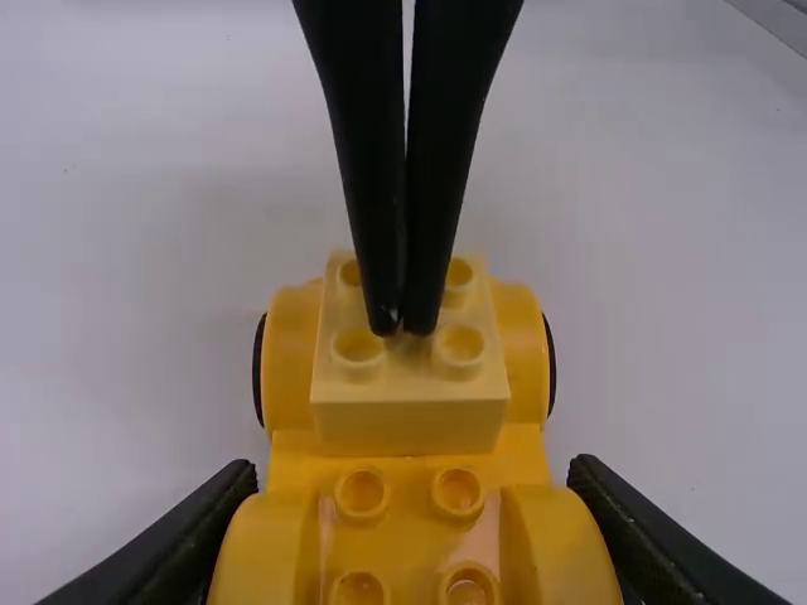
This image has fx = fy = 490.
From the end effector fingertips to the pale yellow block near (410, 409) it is 25 millimeters.
